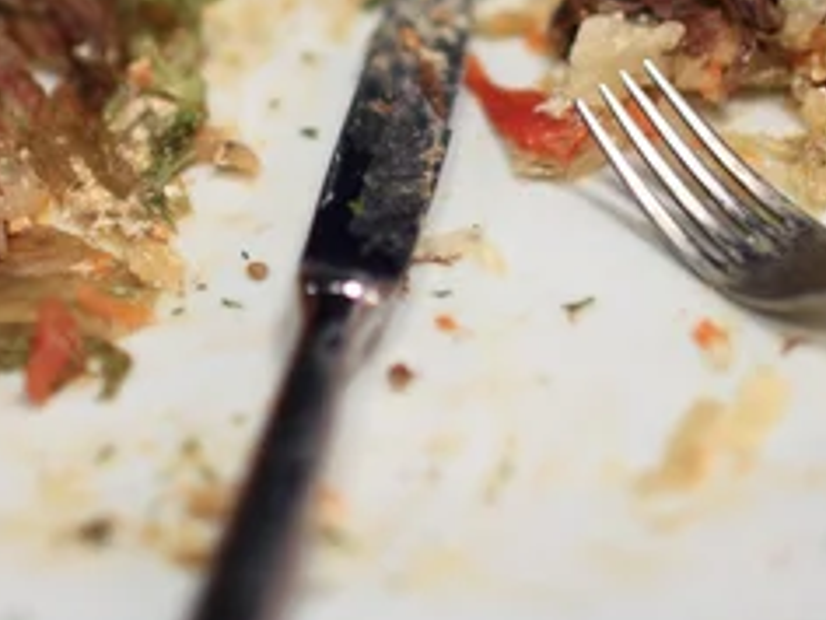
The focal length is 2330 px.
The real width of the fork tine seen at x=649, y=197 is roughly 0.4 centimetres.
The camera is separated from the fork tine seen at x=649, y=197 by 39.1 centimetres.
